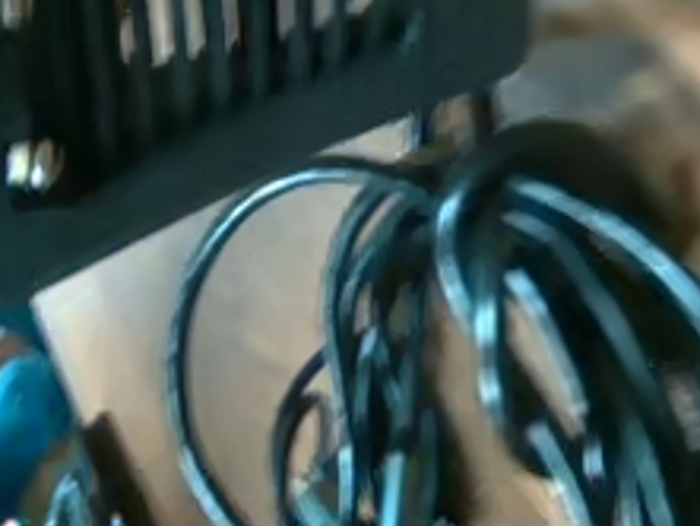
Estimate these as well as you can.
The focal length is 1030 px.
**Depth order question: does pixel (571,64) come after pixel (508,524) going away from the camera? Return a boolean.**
False

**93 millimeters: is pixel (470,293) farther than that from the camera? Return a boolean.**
True

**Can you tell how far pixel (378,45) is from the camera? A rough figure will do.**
Roughly 129 millimeters.

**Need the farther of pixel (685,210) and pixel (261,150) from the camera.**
It would be pixel (685,210).

